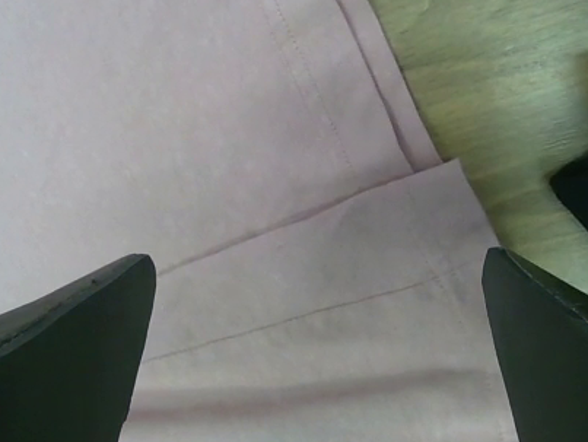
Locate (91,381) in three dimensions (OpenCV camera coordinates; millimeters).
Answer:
(-39, 31, 117)

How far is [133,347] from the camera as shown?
13.9 cm

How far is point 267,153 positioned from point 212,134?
0.023 metres

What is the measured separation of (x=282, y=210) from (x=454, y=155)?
0.067 metres

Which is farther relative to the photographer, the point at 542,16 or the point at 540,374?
the point at 542,16

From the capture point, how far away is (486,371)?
210 mm

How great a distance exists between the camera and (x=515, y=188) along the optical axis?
19.4 cm

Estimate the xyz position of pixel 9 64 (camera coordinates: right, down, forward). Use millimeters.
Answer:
(-114, -63, 237)

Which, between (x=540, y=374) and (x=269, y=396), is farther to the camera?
(x=269, y=396)

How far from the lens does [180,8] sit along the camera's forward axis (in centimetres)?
21.3

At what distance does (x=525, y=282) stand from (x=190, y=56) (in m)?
0.151

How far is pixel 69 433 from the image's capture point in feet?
0.354

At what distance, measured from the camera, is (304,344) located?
22.7 cm

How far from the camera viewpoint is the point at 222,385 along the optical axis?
240 mm

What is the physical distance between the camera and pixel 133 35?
0.722 feet

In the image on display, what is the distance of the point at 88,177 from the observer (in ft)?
0.779

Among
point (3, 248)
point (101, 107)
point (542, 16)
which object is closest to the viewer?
point (542, 16)

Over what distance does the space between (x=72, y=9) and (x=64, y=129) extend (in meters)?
0.047

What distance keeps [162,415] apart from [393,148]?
5.82 inches

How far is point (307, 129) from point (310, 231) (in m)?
0.038

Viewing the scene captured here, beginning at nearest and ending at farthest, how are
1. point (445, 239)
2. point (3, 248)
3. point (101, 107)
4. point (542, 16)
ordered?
point (542, 16) → point (445, 239) → point (101, 107) → point (3, 248)

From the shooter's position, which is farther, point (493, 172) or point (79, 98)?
point (79, 98)

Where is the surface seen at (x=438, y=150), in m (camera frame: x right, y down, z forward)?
(0.051, -0.025, 0.201)
